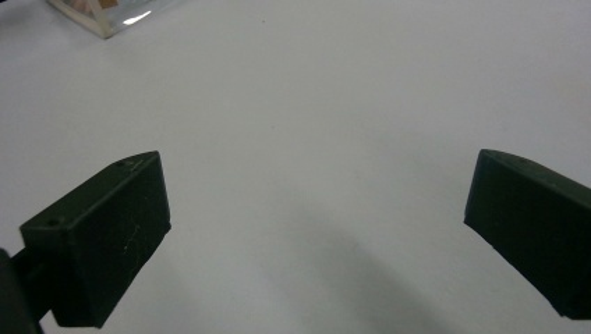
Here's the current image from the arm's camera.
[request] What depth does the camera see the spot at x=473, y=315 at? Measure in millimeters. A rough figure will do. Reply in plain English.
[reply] The depth is 125 mm.
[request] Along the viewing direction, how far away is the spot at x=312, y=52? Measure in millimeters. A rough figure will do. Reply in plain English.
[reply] 261 mm or so.
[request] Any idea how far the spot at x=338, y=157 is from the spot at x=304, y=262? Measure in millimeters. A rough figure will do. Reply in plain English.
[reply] Roughly 68 mm in a straight line.
